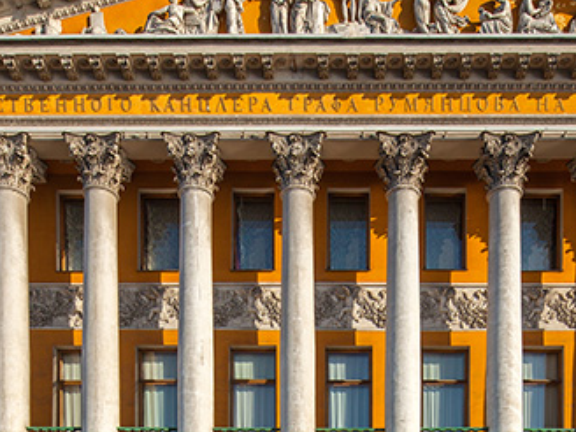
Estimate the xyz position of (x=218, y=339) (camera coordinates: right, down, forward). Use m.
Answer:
(-1.73, 3.11, 28.41)

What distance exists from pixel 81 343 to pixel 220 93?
23.2 ft

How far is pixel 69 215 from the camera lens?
29.8 m

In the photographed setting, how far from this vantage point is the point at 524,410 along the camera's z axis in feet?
91.9

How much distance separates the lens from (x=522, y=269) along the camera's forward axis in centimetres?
2859

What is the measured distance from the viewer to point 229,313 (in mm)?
28471

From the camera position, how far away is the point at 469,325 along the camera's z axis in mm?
28115

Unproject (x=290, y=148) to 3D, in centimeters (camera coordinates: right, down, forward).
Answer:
(7, -160, 2699)

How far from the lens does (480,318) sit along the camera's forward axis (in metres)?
28.1

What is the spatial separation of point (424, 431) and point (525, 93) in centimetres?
848

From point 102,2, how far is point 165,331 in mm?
8239

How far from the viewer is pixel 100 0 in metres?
28.2

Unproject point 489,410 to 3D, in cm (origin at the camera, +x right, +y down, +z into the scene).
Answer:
(473, 457, 2630)

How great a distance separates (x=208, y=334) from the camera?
1058 inches

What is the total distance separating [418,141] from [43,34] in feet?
30.8

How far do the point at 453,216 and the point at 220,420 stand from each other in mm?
7900

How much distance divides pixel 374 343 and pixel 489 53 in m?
7.63

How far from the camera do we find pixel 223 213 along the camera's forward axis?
95.4 feet
